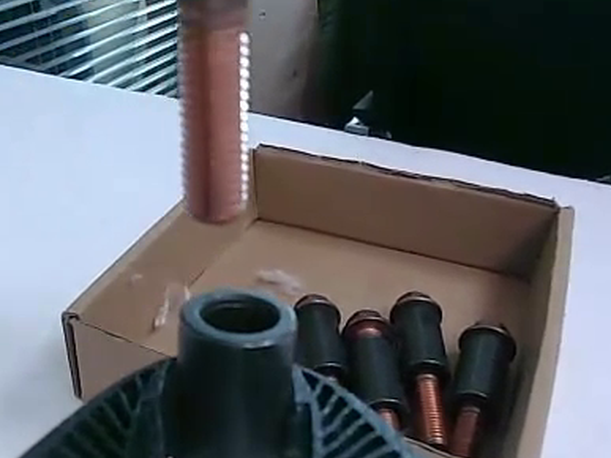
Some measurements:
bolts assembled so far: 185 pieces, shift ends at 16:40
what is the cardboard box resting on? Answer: it's sitting on a plain white tabletop.
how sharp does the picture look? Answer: it's a bit soft and grainy, with fine details looking blurry.
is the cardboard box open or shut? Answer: open
i need the depth for the point at column 551, row 89
(in cm) Format: JSON Answer: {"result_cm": 64.0}
Estimate depth: the point at column 89, row 315. (in cm) Format: JSON Answer: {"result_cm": 24.3}
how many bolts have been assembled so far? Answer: 185 pieces
For the point at column 591, row 112 and the point at column 201, row 240, whose distance to the camera is larger? Format: JSON Answer: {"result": "point at column 591, row 112"}
Which has the larger depth value, the black sleeve at column 237, row 394 or the point at column 202, row 40? Format: JSON Answer: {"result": "black sleeve at column 237, row 394"}
